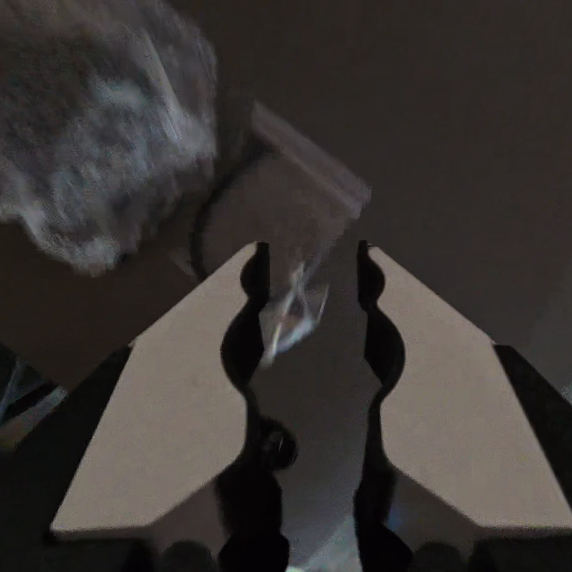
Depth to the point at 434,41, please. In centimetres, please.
17.6 centimetres
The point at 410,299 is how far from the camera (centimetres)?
10.6 centimetres
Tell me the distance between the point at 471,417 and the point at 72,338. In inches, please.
9.6 inches
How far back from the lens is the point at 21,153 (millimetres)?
164 millimetres
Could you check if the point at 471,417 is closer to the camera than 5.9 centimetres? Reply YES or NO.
NO
